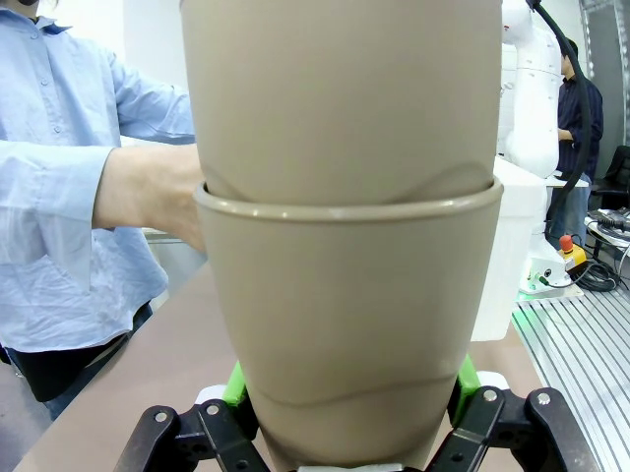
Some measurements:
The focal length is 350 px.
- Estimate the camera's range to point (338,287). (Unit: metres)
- 0.068 metres
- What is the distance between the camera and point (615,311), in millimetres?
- 657 millimetres
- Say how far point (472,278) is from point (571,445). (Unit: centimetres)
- 5.2 centimetres
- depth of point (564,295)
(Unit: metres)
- 0.755 metres
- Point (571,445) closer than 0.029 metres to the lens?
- No
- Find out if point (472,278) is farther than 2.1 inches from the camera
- Yes
